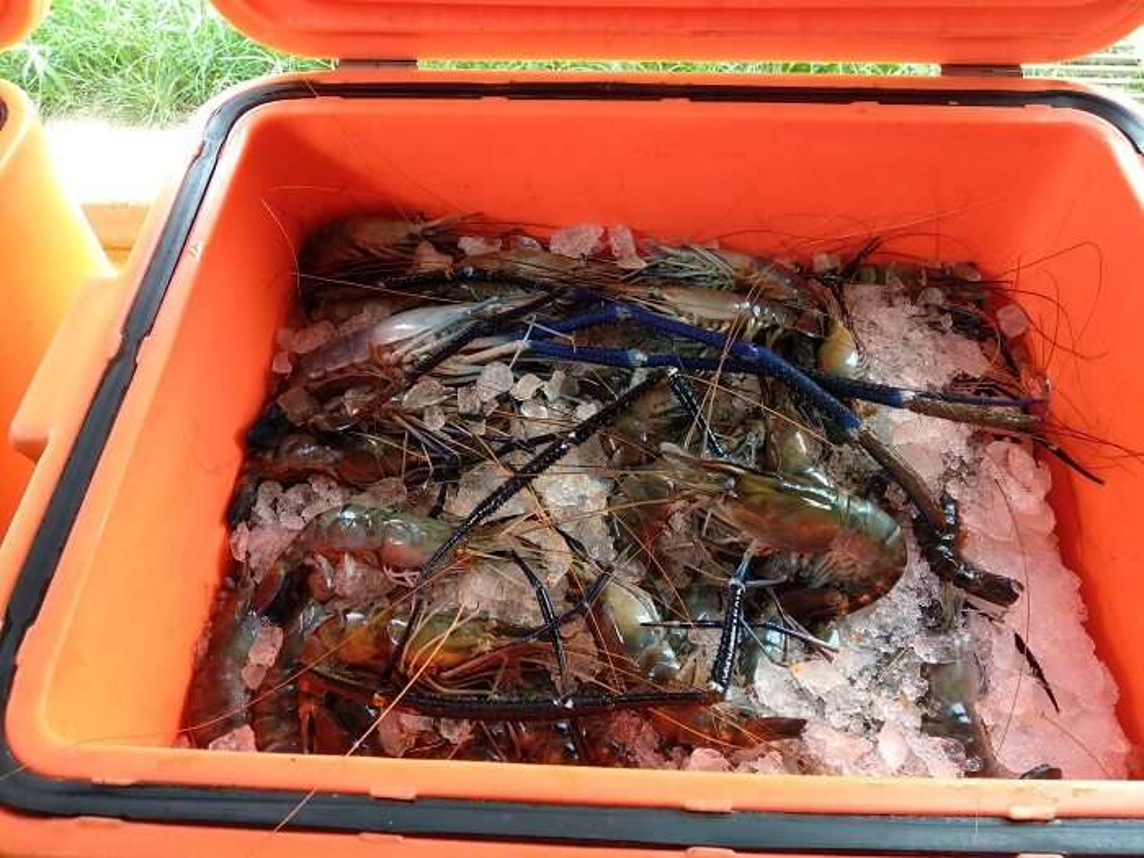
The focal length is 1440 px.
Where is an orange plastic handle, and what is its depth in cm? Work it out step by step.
Position in the image: (69, 368)
Endpoints: (25, 455), (116, 278)
Span in the image = sqrt((116 - 25)^2 + (455 - 278)^2) = 199 px
Physical span: about 11.0 cm
Depth = focal length * physical span / span in the image = 1440 * 11.0 / 199 = 79.6 cm
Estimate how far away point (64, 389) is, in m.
0.79
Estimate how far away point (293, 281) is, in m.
0.98
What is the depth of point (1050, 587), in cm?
88.7
